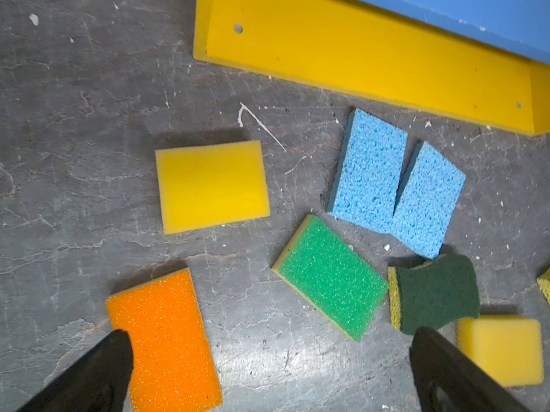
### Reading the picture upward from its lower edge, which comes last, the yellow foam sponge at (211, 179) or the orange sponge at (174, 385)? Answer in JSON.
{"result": "the yellow foam sponge"}

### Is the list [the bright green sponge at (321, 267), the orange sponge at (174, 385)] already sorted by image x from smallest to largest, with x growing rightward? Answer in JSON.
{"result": "no"}

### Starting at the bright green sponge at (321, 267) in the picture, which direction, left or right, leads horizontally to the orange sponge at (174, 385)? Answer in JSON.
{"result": "left"}

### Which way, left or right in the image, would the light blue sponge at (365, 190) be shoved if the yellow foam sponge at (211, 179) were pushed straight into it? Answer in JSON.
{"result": "right"}

